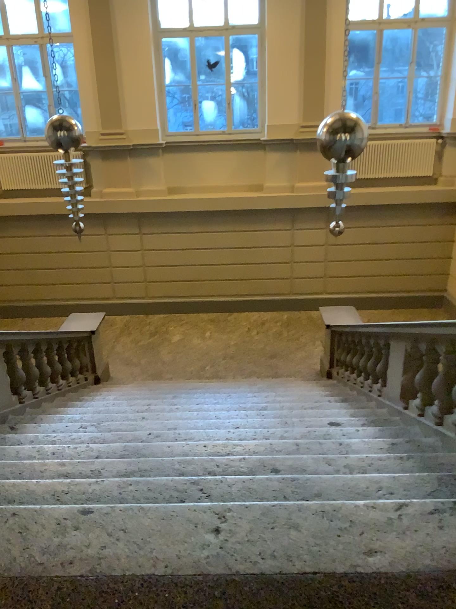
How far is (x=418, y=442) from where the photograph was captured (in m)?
3.00

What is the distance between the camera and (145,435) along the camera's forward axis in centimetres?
348

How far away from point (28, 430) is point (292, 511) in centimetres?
236

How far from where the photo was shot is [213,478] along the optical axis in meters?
2.50

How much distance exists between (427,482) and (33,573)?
1.71 metres

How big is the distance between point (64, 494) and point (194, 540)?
73cm

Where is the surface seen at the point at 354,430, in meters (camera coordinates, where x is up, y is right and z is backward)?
(-0.90, 0.86, -3.40)

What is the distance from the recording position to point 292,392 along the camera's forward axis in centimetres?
499

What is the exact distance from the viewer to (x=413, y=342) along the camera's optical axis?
3.75m

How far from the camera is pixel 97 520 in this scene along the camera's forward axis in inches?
79.4

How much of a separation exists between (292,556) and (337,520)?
0.27 metres

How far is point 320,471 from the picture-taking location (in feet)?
8.33

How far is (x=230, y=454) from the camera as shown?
2941 mm

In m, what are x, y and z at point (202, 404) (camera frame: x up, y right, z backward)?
(-0.99, -0.23, -4.68)

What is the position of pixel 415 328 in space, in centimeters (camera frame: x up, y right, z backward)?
(-21, 131, -349)

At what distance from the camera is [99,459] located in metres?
2.86
